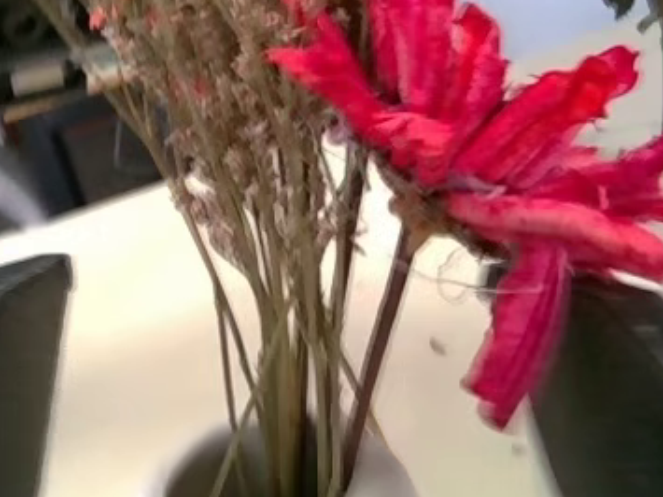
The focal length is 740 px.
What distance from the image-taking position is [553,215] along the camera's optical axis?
80 millimetres

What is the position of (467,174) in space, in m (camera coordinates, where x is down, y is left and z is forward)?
(-0.009, -0.015, 0.088)

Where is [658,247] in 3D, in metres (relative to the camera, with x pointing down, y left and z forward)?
(0.000, -0.032, 0.079)

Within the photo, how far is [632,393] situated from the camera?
81 mm

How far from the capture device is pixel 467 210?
8.6cm

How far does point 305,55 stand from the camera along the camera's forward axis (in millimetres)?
93

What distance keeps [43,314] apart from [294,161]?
50mm

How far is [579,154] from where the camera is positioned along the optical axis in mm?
87

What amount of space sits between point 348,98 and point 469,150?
1.6 centimetres

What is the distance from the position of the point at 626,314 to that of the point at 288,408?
7.8cm

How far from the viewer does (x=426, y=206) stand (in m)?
0.090

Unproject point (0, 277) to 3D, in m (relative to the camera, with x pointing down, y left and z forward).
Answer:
(0.003, 0.038, 0.082)

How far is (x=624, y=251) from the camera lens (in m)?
0.078

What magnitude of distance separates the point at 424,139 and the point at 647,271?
0.088 ft

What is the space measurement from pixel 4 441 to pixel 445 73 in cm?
6.4

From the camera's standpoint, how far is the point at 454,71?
90mm

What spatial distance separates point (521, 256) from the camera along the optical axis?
0.081 meters
